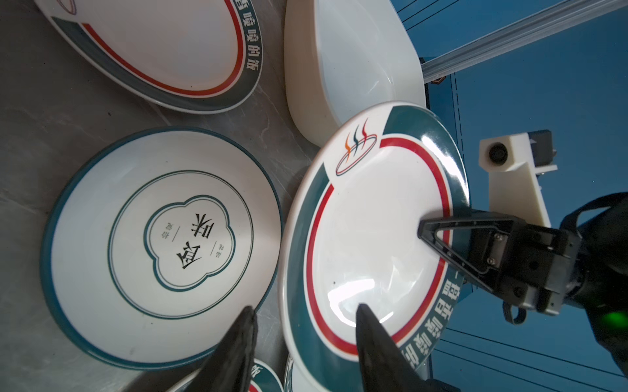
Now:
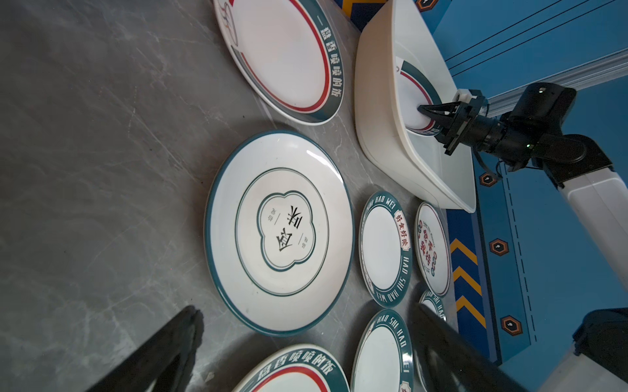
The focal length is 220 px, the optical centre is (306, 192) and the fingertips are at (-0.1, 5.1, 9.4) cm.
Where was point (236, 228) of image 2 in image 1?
[109, 257]
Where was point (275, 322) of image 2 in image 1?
[177, 350]
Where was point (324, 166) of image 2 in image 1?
[238, 158]
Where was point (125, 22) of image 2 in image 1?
out of view
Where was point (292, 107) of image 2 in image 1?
[184, 92]
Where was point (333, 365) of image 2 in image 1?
[260, 368]
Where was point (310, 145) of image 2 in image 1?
[212, 138]
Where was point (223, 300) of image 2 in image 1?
[86, 351]
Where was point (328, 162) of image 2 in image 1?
[241, 152]
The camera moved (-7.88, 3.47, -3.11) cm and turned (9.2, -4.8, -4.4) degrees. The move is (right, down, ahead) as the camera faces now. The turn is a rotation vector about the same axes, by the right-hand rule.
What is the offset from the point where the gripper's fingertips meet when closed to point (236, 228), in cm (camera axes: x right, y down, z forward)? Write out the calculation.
Match in image 1: (109, 257)
Lens distortion: small
Corrected for the turn = (109, 257) rotated by (-9.2, 4.8, 4.4) degrees = (125, 277)
Disparity in x = 125 − 236 = -111 px
Pixels from centre = 125 − 306 = -181 px
Depth = (focal length × move right − pixels from centre × move ahead) ÷ disparity = (220 × (-7.88) − (-181) × (-3.11)) ÷ (-111) = (-1733.6 − 562.91) ÷ (-111) = -2296.51 ÷ (-111) = 20.7 cm
Right of the camera ≈ -6.5 cm
Down from the camera ≈ 3.1 cm
Offset = (right, down, depth) − fingertips = (-6.5, 3.1, 20.7) − (-0.1, 5.1, 9.4) = (-6.4, -2.0, 11.3) cm
Would the fingertips close on that exact spot? no
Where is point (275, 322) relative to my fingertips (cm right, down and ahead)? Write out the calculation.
Match in image 1: (177, 350)
Lens distortion: small
Corrected for the turn = (177, 350) rotated by (-9.2, 4.8, 4.4) degrees = (171, 389)
Disparity in x = 171 − 275 = -104 px
Pixels from centre = 171 − 306 = -135 px
Depth = (focal length × move right − pixels from centre × move ahead) ÷ disparity = (220 × (-7.88) − (-135) × (-3.11)) ÷ (-104) = (-1733.6 − 419.85) ÷ (-104) = -2153.45 ÷ (-104) = 20.7 cm
Right of the camera ≈ -2.9 cm
Down from the camera ≈ 11.5 cm
Offset = (right, down, depth) − fingertips = (-2.9, 11.5, 20.7) − (-0.1, 5.1, 9.4) = (-2.8, 6.4, 11.3) cm
Would the fingertips close on that exact spot? no
